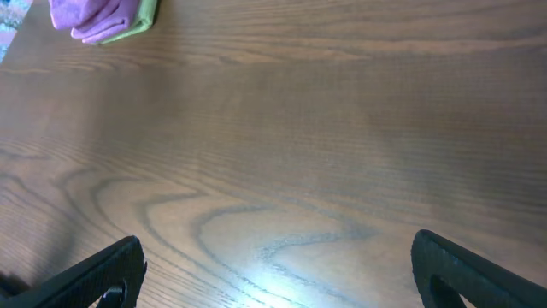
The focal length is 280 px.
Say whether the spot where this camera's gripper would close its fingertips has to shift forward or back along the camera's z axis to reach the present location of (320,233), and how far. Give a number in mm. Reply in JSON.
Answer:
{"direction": "forward", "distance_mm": 169}

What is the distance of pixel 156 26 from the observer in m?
0.483

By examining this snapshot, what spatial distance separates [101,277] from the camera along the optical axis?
0.077 m

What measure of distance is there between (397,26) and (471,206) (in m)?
0.195

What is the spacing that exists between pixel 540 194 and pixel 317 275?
18.5 cm

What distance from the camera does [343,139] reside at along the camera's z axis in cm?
28.3

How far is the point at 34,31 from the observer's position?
0.709 metres

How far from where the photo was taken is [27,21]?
750 mm

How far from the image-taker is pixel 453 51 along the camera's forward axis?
10.39 inches

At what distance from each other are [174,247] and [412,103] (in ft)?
0.994

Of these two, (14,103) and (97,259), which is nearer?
(97,259)

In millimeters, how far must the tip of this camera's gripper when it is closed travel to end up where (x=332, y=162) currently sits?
197

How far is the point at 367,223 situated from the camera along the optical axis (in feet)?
0.819

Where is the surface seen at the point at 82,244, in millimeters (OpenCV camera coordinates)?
(-270, 131, 394)

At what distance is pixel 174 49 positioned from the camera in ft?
1.451

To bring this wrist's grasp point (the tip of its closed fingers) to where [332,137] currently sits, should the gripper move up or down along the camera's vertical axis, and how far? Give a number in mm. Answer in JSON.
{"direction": "up", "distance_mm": 51}

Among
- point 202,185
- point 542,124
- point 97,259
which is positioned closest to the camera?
point 97,259

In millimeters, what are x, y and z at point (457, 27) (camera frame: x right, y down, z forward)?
(183, -122, 269)

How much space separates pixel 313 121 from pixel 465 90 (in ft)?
0.469

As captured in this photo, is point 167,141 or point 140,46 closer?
point 167,141

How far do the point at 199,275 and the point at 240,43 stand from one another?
11.82 inches

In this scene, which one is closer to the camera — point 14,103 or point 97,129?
point 97,129

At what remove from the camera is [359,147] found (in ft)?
0.898

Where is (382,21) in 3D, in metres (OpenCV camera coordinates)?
(0.123, -0.145, 0.305)

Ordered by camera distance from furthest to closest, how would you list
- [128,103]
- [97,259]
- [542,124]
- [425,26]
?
[128,103] > [425,26] > [542,124] > [97,259]

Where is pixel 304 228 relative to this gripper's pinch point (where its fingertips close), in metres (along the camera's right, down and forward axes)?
(0.033, 0.039, 0.177)

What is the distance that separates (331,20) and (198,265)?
324 millimetres
